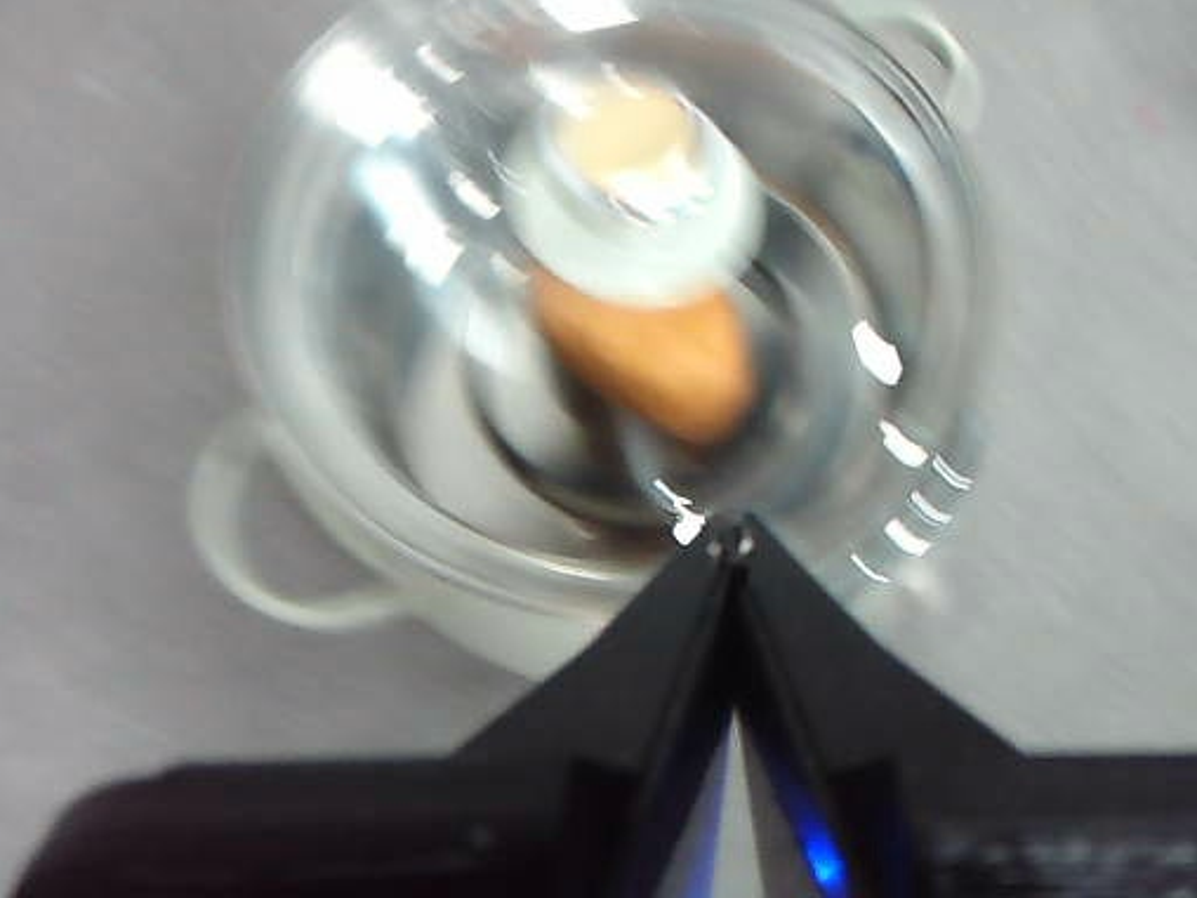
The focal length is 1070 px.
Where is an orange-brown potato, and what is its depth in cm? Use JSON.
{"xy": [656, 357], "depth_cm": 36.7}
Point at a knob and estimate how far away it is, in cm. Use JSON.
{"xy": [630, 185], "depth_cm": 29.3}
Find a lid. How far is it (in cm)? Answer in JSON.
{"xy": [411, 194], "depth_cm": 39.2}
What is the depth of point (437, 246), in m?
0.411
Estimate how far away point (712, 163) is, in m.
0.301
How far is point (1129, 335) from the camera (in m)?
0.505
